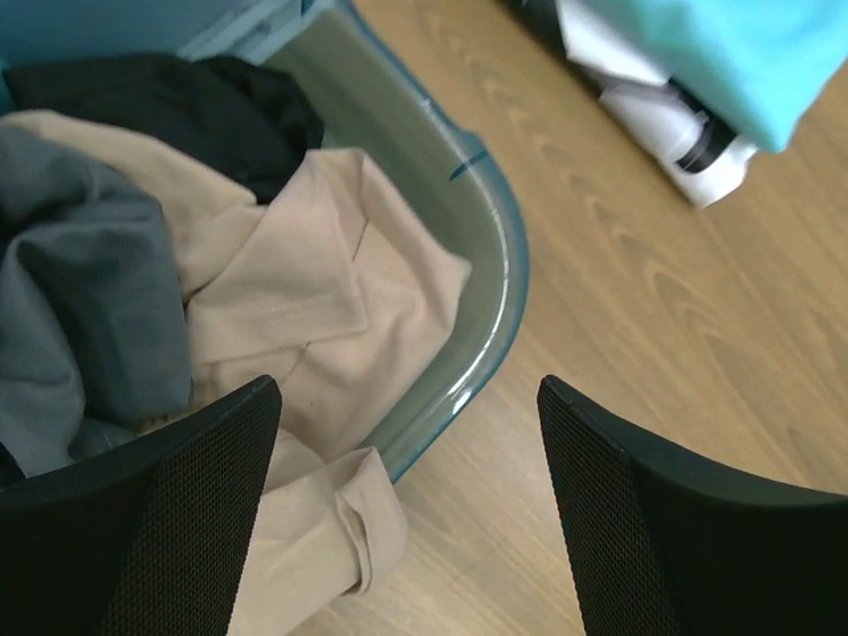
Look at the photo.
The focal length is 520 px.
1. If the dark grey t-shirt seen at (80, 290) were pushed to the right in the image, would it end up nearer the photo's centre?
yes
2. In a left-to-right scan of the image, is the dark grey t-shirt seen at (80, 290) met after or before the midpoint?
before
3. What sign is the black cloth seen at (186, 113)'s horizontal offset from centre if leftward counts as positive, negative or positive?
positive
